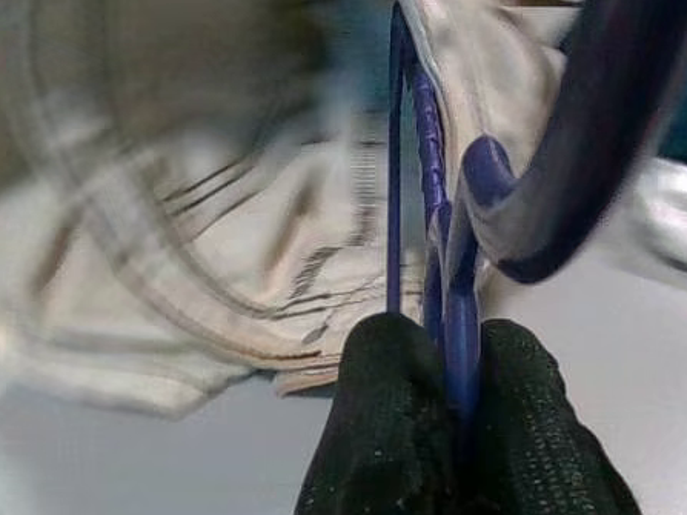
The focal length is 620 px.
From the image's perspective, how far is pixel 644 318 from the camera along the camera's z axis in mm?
232

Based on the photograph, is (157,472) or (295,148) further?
(295,148)

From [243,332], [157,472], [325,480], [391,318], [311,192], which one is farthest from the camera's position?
[311,192]

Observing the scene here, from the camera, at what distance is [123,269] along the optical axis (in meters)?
0.241

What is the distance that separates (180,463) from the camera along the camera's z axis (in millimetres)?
186

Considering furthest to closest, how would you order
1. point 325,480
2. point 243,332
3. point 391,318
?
point 243,332 → point 391,318 → point 325,480

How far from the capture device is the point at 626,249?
0.891ft

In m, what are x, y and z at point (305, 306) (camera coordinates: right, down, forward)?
(-0.014, 0.018, 0.233)

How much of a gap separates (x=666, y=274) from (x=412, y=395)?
228 millimetres

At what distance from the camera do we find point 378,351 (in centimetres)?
7.5

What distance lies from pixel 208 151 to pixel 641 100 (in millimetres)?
240

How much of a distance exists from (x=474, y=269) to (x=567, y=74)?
0.110 feet

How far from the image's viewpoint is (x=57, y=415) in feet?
0.665

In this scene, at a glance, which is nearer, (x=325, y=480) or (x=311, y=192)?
(x=325, y=480)

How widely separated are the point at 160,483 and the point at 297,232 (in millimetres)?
111

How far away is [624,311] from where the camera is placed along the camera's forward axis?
0.778 feet

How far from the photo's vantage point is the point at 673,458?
0.180 m

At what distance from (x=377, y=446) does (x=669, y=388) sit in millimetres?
180

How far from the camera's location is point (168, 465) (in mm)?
186

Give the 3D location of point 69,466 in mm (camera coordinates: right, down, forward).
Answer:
(-80, 61, 187)

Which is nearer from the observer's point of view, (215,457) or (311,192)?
(215,457)

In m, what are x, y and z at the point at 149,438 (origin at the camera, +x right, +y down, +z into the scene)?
(-0.059, 0.056, 0.194)

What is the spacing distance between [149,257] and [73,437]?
0.074 meters
